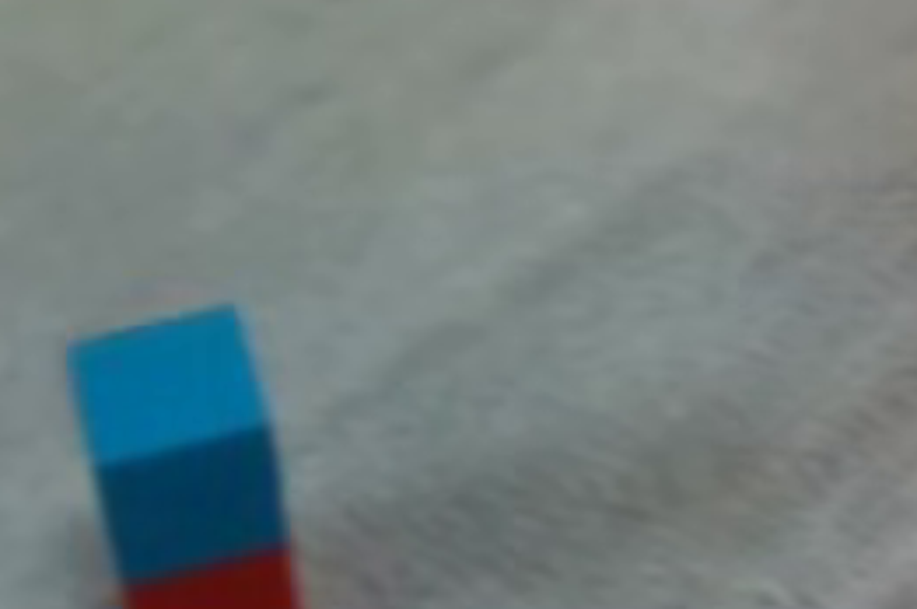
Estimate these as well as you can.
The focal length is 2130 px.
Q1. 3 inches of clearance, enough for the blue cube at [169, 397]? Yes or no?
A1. yes

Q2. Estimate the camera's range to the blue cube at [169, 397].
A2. 45.4 centimetres

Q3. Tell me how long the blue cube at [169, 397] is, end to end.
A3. 5.5 centimetres

